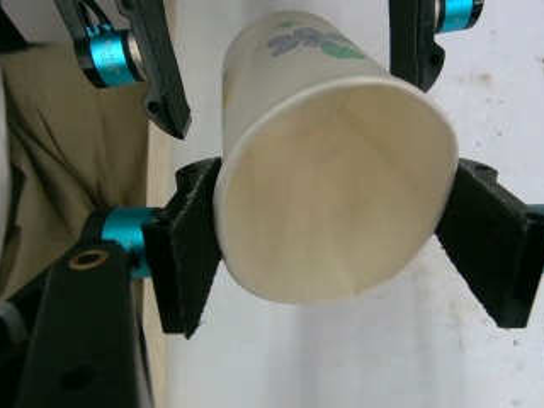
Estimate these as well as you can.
camera proximity the point at [77, 84] vs the point at [531, 136] = The point at [531, 136].
camera proximity the point at [398, 196] vs the point at [408, 344] = The point at [398, 196].
sensor-to-point at [459, 364] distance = 20.1 centimeters.
estimated depth of the point at [218, 357] = 20.4 centimeters.
the point at [405, 310] distance from lens = 20.8 centimeters.
spatial distance the point at [398, 196] to the point at [531, 136] = 19.2 centimeters.
